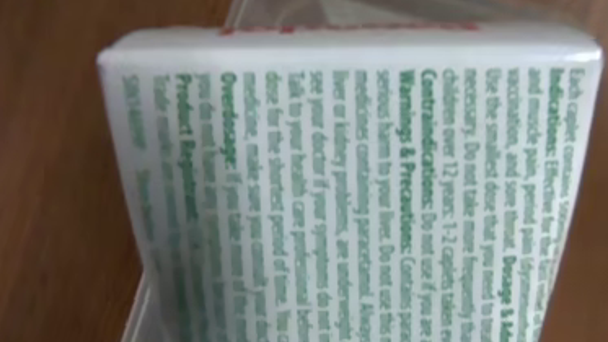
Query: Is the point at (499, 263) less than 1.5 inches away from where the picture was taken?
Result: No.
Query: Where along the depth axis is the point at (74, 183), counting from the camera?
Result: 12.9 inches.
Query: I'd like the distance from the camera to the point at (49, 207).
Result: 13.1 inches.
Query: Depth estimate for the point at (147, 315), please.
Result: 12.5 inches.
Query: Check whether the point at (458, 305) lies at a greater depth than the point at (572, 0).
Result: No.
